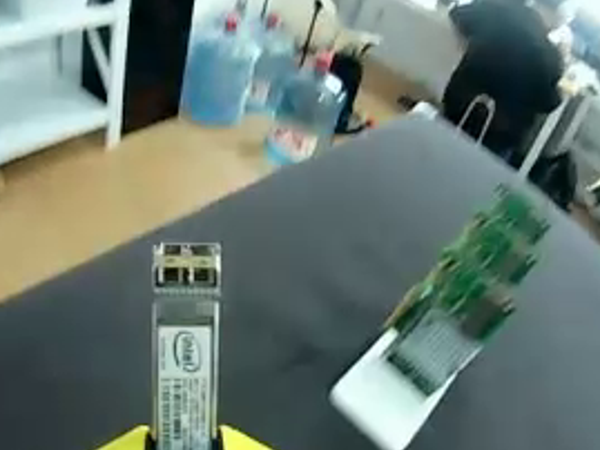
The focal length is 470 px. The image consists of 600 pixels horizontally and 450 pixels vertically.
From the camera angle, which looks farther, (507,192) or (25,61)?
(25,61)

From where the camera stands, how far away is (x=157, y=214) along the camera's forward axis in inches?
60.34

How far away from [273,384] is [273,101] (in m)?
1.972

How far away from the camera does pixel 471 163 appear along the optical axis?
794 millimetres

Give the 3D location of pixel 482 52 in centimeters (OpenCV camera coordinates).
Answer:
(79.1, -70.4, 175.9)

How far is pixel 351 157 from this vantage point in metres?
0.668

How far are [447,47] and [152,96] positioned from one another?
219.8cm

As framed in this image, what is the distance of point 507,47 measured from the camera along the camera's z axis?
5.492ft

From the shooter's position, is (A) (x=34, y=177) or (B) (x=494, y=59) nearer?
(A) (x=34, y=177)

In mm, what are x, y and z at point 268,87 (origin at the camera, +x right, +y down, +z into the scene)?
(-129, -650, 2166)

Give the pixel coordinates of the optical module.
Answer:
(184, 281)

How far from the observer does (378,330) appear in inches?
17.29

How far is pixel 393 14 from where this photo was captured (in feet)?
10.462

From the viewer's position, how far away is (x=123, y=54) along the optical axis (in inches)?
59.15

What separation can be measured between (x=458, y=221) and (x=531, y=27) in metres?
1.448

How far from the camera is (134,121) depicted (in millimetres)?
1806

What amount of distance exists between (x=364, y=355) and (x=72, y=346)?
24.6 cm

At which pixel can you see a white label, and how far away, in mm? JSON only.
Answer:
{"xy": [184, 375], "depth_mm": 106}

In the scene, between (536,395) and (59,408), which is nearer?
(59,408)
